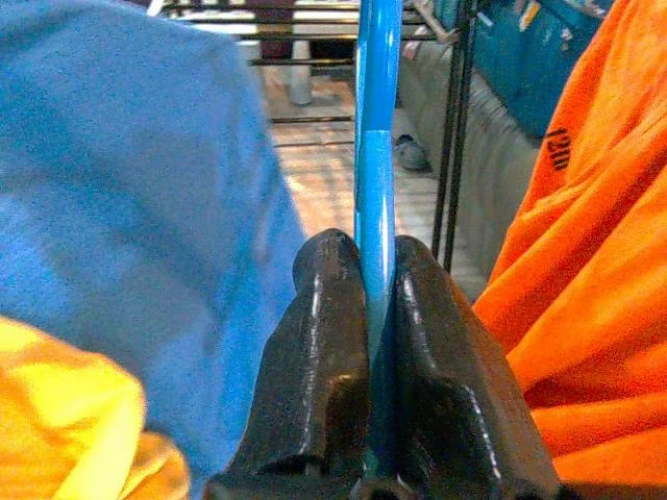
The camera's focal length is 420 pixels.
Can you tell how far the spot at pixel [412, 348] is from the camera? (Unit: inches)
About 2.6 in

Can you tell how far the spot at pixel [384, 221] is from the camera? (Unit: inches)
About 3.4 in

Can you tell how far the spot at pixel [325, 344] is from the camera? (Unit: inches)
About 2.4 in

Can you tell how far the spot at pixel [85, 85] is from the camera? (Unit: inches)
About 8.6 in

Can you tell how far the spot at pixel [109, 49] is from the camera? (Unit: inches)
About 8.9 in

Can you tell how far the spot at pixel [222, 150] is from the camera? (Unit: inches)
About 11.9 in

